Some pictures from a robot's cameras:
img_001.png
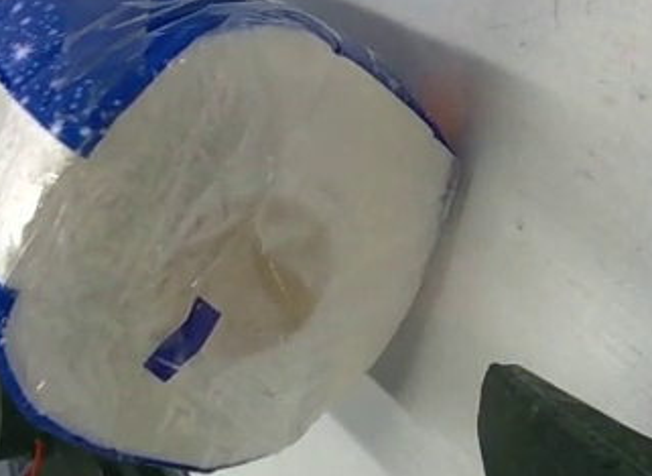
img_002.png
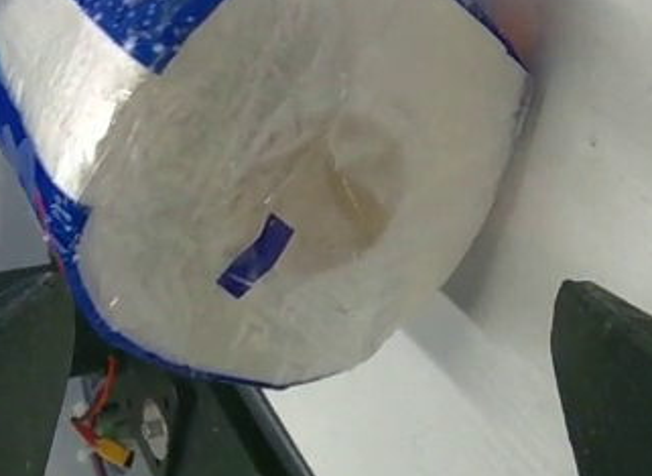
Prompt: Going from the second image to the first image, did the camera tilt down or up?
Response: up

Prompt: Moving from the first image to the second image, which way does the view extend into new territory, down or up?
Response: down

